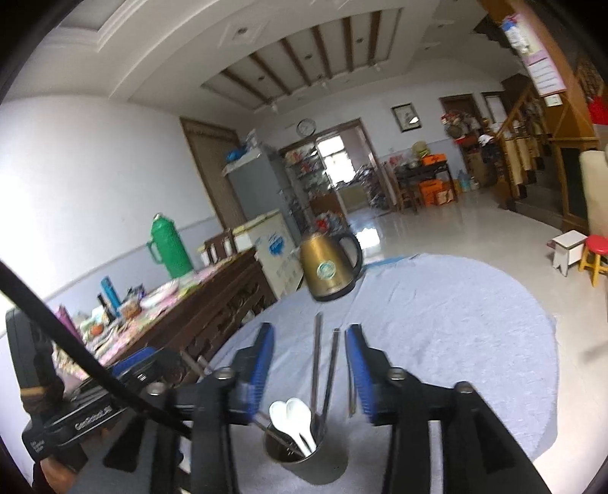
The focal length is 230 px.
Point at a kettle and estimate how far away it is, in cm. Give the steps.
Pixel: (330, 275)
Edges: (325, 234), (341, 296)
Size in the image = sqrt((341 - 325)^2 + (296 - 234)^2) = 64 px
True size: about 19.8 cm
Distance = focal length * true size / size in the image = 230 * 19.8 / 64 = 71.2 cm
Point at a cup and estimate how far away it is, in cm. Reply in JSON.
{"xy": [326, 465], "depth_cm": 20.1}
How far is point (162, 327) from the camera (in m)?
0.528
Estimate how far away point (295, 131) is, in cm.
423.5
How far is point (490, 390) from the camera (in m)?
0.228
